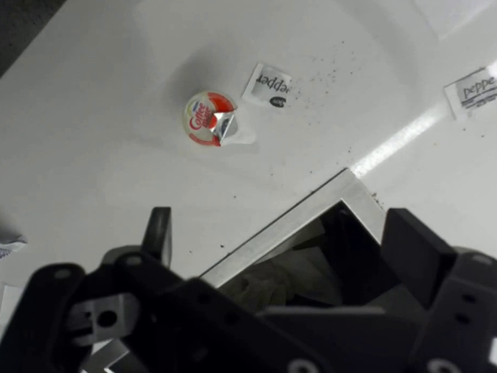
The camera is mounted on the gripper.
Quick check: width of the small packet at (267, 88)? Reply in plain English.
Around 2.8 cm across.
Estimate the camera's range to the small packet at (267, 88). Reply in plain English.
26.1 cm, roughly.
